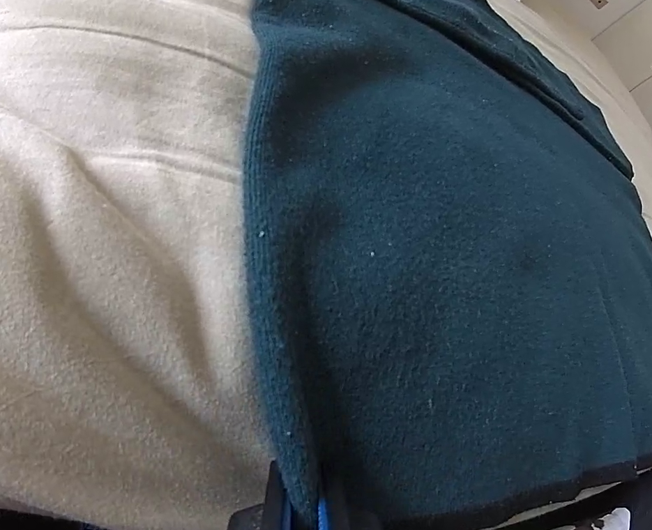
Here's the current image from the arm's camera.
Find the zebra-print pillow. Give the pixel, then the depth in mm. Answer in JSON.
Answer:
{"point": null, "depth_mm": null}
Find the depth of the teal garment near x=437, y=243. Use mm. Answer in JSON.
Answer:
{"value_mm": 164}
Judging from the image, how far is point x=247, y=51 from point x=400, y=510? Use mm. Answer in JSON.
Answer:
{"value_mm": 186}
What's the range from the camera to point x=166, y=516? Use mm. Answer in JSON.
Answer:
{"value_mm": 83}
